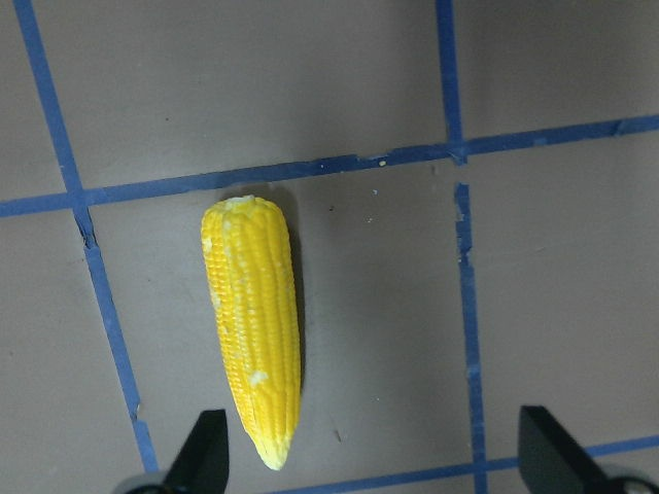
- To center the corn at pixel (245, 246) on the gripper's axis, what sideways and vertical motion is required? Tell me briefly.
- The move is 6.0cm to the left and 4.7cm up.
